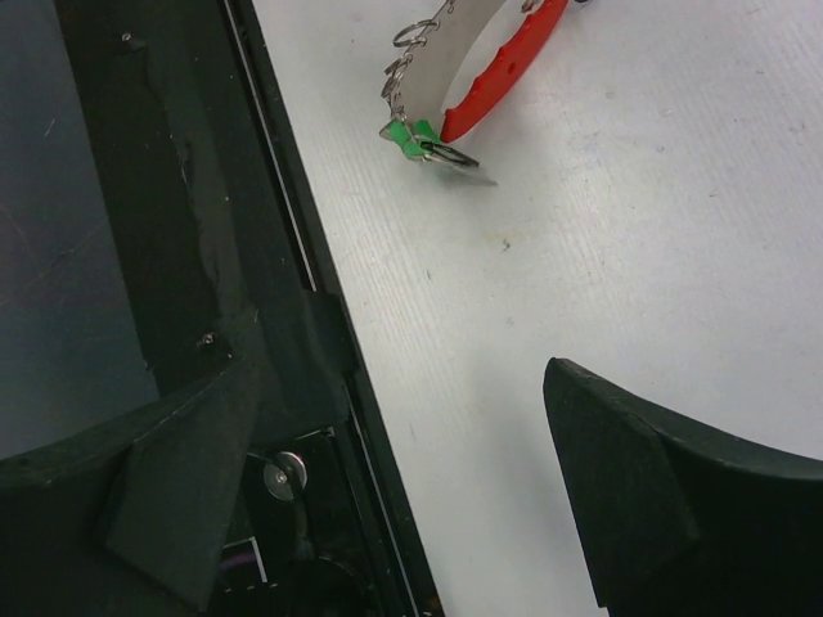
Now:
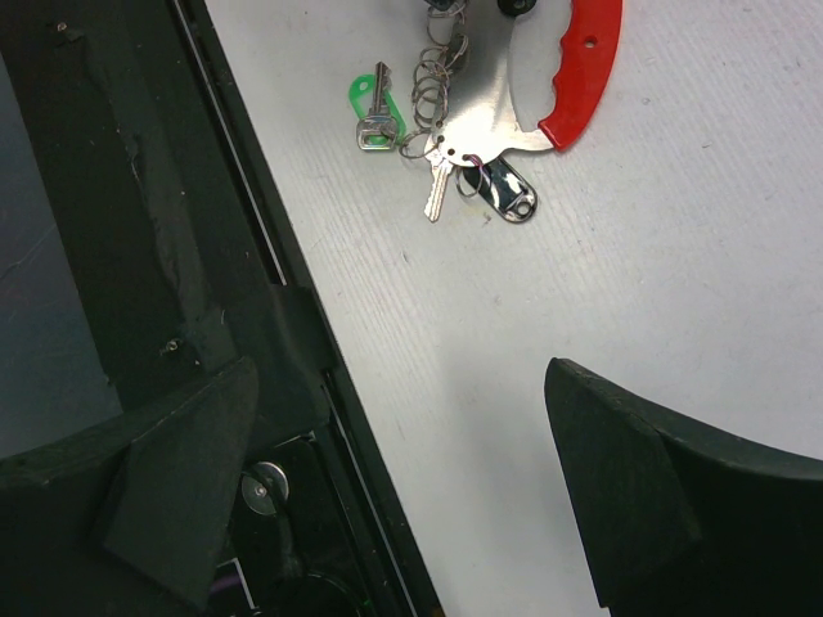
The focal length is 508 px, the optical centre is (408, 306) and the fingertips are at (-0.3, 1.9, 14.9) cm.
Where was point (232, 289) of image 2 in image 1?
[266, 291]
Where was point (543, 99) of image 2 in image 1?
[566, 139]
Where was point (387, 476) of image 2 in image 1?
[397, 472]
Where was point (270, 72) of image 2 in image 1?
[315, 93]
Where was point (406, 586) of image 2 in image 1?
[407, 576]
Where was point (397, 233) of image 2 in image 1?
[423, 252]
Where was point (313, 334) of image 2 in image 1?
[337, 339]
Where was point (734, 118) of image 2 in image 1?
[741, 172]
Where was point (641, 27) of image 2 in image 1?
[660, 80]
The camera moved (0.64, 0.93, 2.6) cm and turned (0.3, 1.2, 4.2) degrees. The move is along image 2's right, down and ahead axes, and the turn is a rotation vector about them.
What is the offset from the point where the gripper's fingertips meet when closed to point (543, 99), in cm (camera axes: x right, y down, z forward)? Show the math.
Same point in image 1: (566, 139)
Lens distortion: small
Without the rotation = (566, 139) rotated by (-0.3, -1.2, -4.2) degrees = (542, 132)
Parallax in y = 132 - 99 = 33 px
Pixels from centre = 132 - 306 = -174 px
Depth = (focal length × move down - pixels from centre × move ahead) / parallax = (508 × 0.93 - (-174) × 2.6) / 33 = (472.44 - (-452.4)) / 33 = 924.84 / 33 = 28.0 cm
Right of the camera = (x - centre x) × depth / focal length = (543 - 408) × 28.0 / 508 = 7.4 cm
Down from the camera = (y - centre y) × depth / focal length = (99 - 306) × 28.0 / 508 = -11.4 cm
From the fingertips = (right, down, depth) - fingertips = (7.4, -11.4, 28.0) - (-0.3, 1.9, 14.9) = (7.7, -13.3, 13.1) cm
Is that point where the fingertips would close? no
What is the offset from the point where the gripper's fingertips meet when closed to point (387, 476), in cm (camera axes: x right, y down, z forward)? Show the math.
Same point in image 1: (397, 472)
Lens distortion: small
Without the rotation = (397, 472) rotated by (-0.3, -1.2, -4.2) degrees = (399, 476)
Parallax in x = 399 - 387 = 12 px
Pixels from centre = 399 - 408 = -9 px
Depth = (focal length × move right - pixels from centre × move ahead) / parallax = (508 × 0.64 - (-9) × 2.6) / 12 = (325.12 - (-23.4)) / 12 = 348.52 / 12 = 29.0 cm
Right of the camera = (x - centre x) × depth / focal length = (387 - 408) × 29.0 / 508 = -1.2 cm
Down from the camera = (y - centre y) × depth / focal length = (476 - 306) × 29.0 / 508 = 9.7 cm
From the fingertips = (right, down, depth) - fingertips = (-1.2, 9.7, 29.0) - (-0.3, 1.9, 14.9) = (-0.9, 7.8, 14.1) cm
Is that point where the fingertips would close? no
